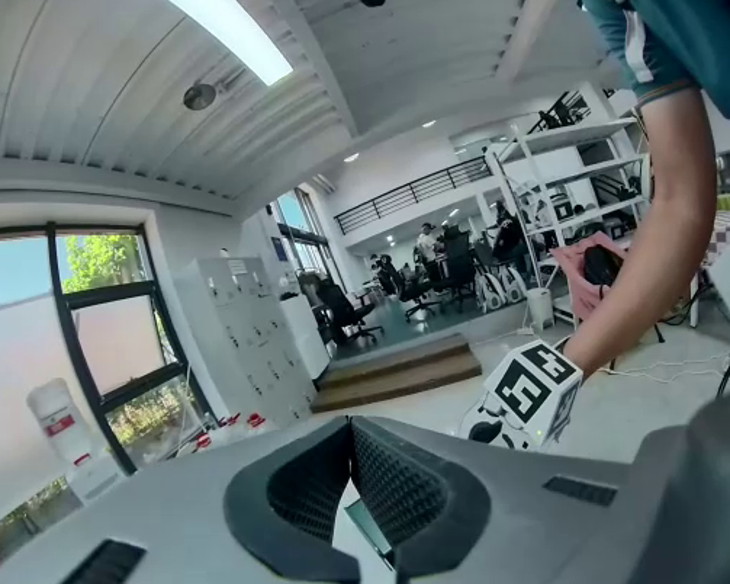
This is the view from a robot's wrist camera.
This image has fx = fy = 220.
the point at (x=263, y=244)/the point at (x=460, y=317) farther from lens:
The point at (x=263, y=244).
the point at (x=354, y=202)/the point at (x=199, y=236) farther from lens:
The point at (x=354, y=202).
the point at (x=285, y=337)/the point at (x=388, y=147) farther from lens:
The point at (x=388, y=147).
